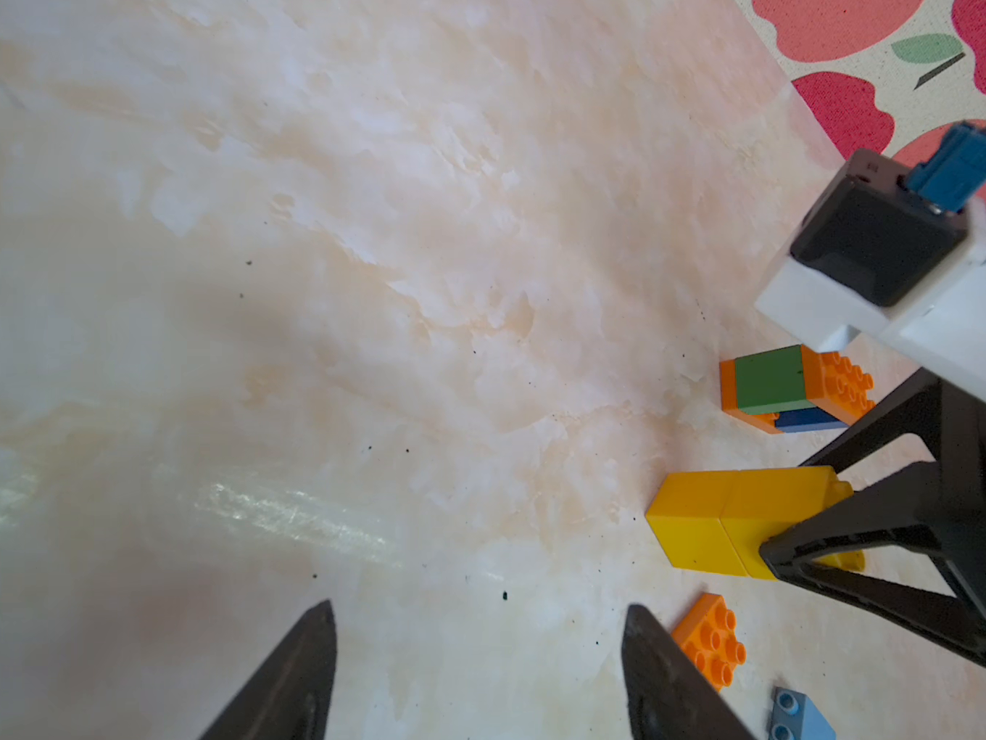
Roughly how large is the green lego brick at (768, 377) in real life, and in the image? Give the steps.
True size ≈ 3.4 cm
Opposite edges: (763, 352), (776, 412)
Size in the image = √((776 - 763)² + (412 - 352)²) = 61 px
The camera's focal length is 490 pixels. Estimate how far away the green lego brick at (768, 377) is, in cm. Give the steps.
Distance from the camera = focal length × true size / size in the image = 490 × 3.4 / 61 = 27.3 cm
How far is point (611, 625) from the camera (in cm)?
21.4
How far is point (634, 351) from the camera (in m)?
0.27
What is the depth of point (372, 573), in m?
0.16
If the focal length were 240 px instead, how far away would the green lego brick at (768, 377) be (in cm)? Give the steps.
Distance from the camera = focal length × true size / size in the image = 240 × 3.4 / 61 = 13.4 cm
